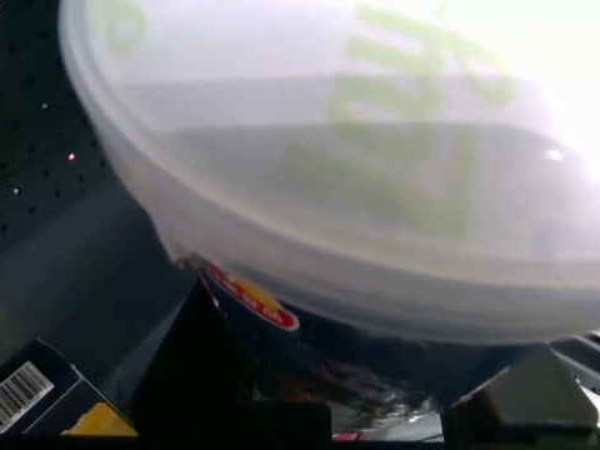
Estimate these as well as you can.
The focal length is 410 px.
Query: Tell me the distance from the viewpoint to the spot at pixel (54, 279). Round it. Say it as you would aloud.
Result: Thirty-three centimetres.
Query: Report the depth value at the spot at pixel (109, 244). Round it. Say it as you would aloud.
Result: Thirty-five centimetres.
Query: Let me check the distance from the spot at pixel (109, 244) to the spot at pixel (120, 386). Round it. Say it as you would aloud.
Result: Thirteen centimetres.
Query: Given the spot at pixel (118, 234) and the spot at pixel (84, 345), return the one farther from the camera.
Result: The spot at pixel (118, 234).
